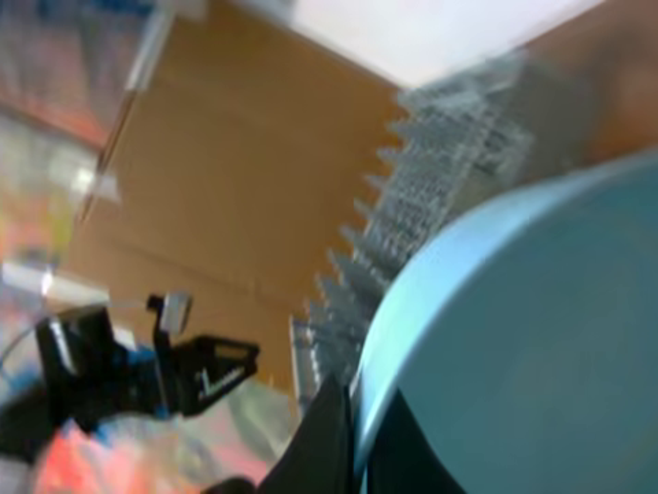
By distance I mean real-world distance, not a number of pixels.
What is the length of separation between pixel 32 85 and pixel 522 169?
1092 mm

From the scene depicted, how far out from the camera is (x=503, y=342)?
0.384 feet

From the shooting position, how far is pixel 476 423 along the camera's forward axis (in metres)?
0.121

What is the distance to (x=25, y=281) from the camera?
1.080m

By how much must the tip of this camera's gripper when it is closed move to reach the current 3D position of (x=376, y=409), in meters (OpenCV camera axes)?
(0.003, -0.008, -0.023)

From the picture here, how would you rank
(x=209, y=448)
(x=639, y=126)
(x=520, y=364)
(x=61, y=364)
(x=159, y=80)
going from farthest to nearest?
1. (x=209, y=448)
2. (x=159, y=80)
3. (x=61, y=364)
4. (x=639, y=126)
5. (x=520, y=364)

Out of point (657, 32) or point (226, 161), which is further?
point (226, 161)

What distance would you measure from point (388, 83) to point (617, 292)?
3.418 feet

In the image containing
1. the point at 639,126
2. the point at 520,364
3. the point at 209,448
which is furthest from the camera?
the point at 209,448

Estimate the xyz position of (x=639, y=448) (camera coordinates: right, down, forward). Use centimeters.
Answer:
(9.3, 6.0, 12.8)

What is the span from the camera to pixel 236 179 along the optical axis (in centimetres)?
106.8

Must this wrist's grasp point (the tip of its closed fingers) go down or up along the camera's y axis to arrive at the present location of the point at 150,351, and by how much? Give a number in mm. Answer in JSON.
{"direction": "down", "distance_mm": 85}

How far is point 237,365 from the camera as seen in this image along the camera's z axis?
0.513 meters

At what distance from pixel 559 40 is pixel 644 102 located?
0.226m

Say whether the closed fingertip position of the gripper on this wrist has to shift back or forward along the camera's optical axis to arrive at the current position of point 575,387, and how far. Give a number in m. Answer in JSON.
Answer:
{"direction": "forward", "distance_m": 0.029}

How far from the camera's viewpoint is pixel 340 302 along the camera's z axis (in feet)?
2.622

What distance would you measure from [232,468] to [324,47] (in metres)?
1.073

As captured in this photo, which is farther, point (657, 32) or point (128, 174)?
point (128, 174)

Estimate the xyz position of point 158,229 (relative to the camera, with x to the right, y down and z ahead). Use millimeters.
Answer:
(-403, -41, 1075)

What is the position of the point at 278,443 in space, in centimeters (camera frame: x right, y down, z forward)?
(-12.7, 50.7, 115.4)

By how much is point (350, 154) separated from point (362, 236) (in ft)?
1.035

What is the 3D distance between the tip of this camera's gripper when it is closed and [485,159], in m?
0.369

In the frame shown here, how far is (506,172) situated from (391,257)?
346mm

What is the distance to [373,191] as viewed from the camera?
109.2cm

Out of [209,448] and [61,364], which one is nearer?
[61,364]

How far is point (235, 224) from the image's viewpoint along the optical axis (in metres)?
1.081

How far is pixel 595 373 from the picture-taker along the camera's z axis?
123mm
